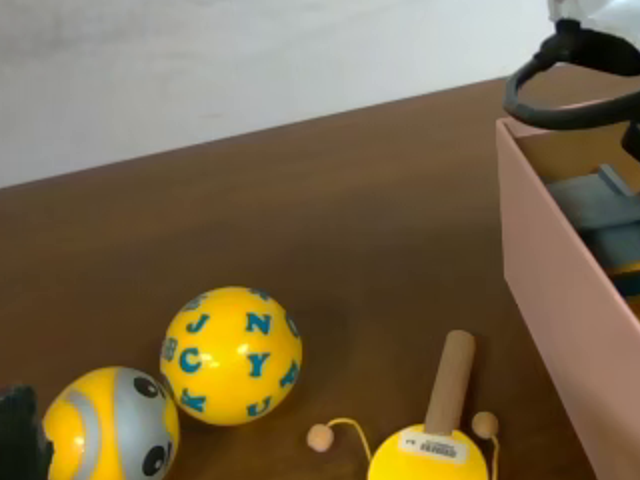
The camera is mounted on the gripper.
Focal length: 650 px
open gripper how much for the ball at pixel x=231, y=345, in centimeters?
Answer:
roughly 6.2 cm
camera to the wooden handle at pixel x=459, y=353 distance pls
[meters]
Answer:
roughly 0.313 m
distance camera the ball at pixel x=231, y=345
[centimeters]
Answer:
roughly 28.1 cm
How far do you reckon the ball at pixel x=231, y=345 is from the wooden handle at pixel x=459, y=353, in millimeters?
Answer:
roughly 109 mm
